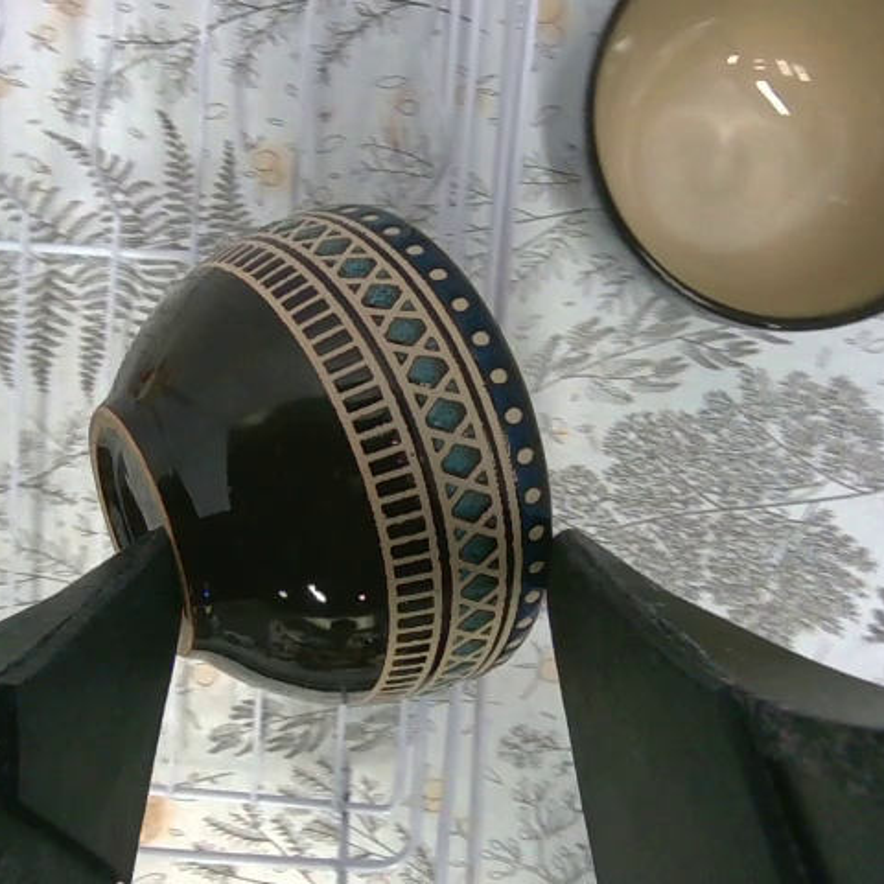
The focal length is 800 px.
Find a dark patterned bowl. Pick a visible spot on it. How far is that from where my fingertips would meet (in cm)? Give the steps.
Where the fingertips would meet: pixel (364, 549), depth ≈ 14.9 cm
Dark patterned bowl: pixel (334, 461), depth ≈ 12.7 cm
Ahead = object depth - fingertip depth = 12.7 - 14.9 = -2.2 cm
Right of the fingertips ≈ -0.5 cm
Down from the fingertips ≈ -1.7 cm
Distance = √(ahead² + right² + down²) = √((-2.2)² + (-0.5)² + (-1.7)²) = 2.8 cm
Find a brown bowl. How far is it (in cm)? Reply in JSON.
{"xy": [807, 146], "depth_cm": 26.7}
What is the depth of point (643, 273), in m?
0.29
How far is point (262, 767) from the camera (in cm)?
30.9
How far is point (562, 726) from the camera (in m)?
0.30
